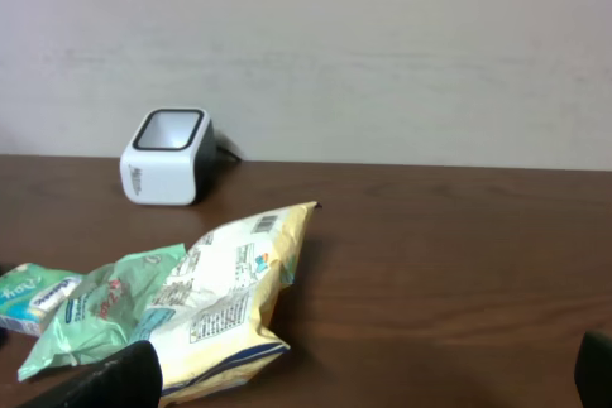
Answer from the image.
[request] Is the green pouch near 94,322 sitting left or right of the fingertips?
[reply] left
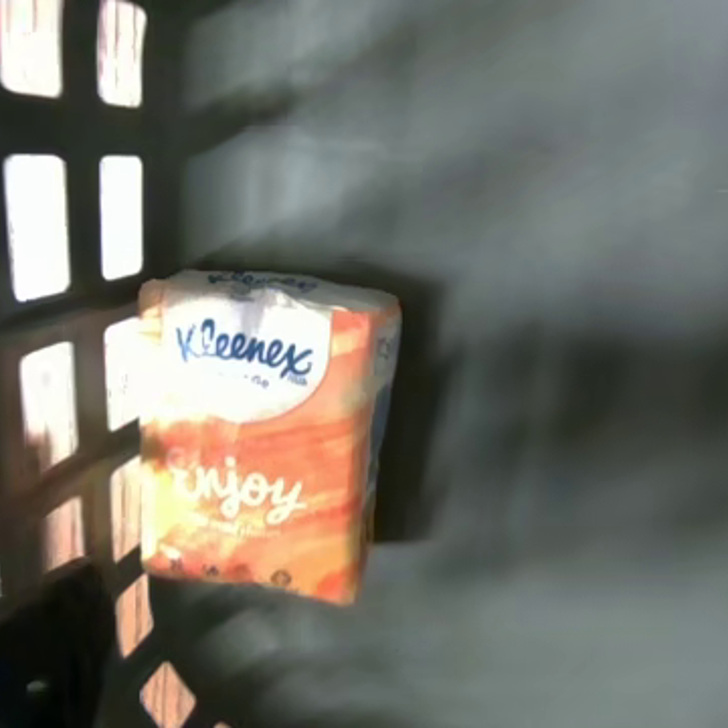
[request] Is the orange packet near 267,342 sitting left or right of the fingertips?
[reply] left
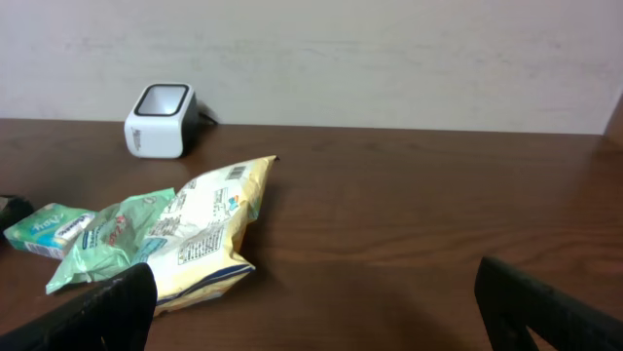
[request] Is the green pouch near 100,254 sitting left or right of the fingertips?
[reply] left
